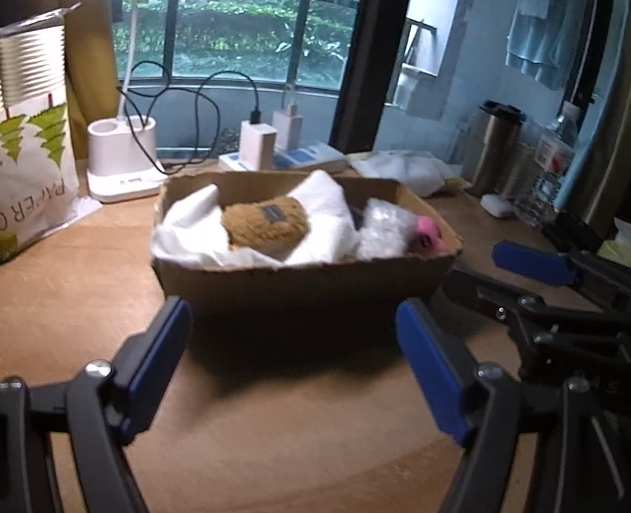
### Find the depth of the spot at (239, 466).
Approximately 176 mm

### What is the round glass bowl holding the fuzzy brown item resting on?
The fuzzy brown item is in a rectangular cardboard box, not a round glass bowl, and the box is on a table.

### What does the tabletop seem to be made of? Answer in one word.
Wood

### Work out which of point (230, 267) and the spot at (124, 167) is closer to the camera.
Point (230, 267)

### Camera-to-point (370, 108) range?
Approximately 580 mm

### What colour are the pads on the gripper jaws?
The pads on the gripper jaws are blue.

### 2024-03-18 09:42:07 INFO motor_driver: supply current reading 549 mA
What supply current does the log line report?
The log line reports a supply current of 549 mA.

### Judge whether point (478, 3) lies more than 700 mm away from the camera. True or false?
True

